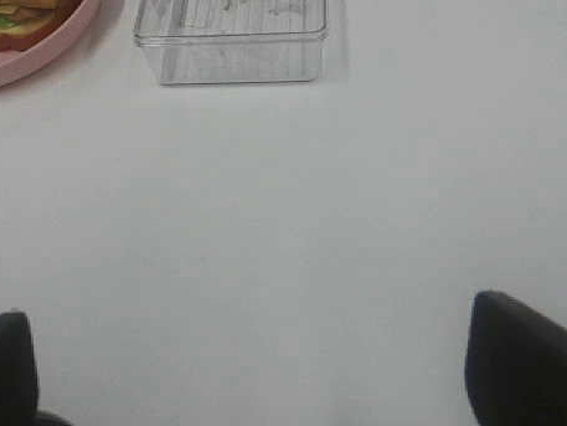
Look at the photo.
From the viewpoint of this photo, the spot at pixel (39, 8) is 456 mm away.
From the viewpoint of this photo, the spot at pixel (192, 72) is 437 mm away.
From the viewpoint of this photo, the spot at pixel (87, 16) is 470 mm away.
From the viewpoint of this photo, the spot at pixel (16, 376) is 109 mm away.
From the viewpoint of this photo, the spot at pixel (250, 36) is 402 mm away.
